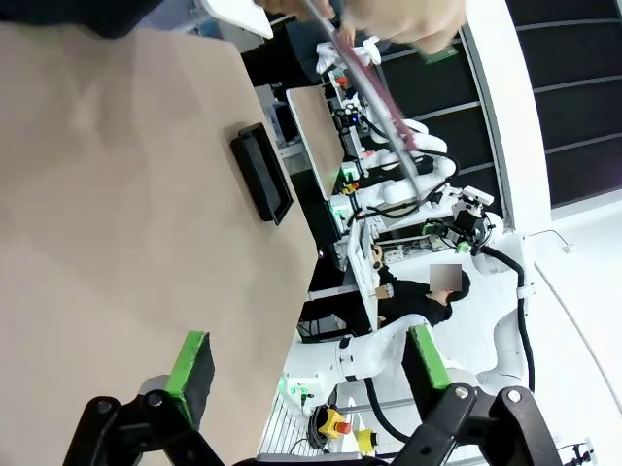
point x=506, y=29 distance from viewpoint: 10.2 ft
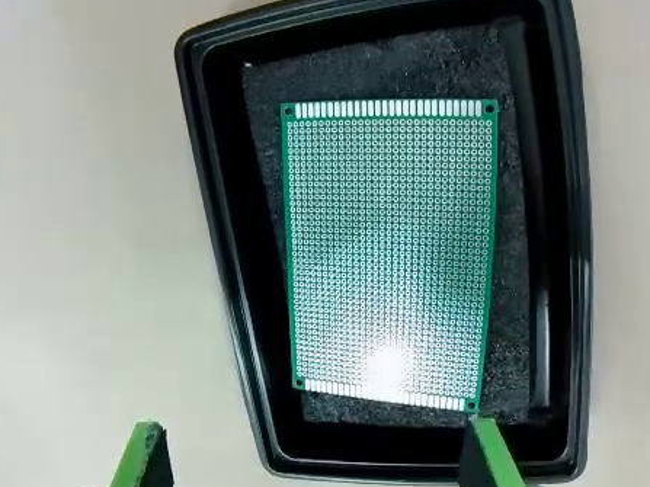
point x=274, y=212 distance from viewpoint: 0.7 ft
